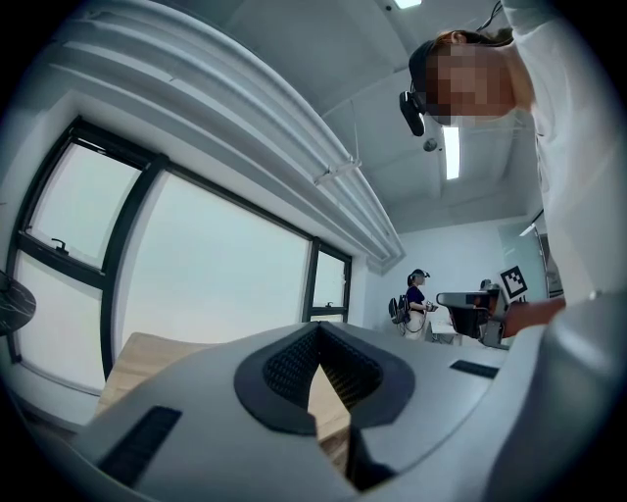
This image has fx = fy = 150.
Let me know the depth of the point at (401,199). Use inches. 123.2 inches.
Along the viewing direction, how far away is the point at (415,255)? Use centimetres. 263.6 centimetres.
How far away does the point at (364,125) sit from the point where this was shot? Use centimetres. 173.8 centimetres.
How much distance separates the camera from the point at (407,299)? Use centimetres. 188.2 centimetres.
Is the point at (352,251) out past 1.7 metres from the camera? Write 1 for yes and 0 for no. 1
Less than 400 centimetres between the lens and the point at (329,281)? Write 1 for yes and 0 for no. 1
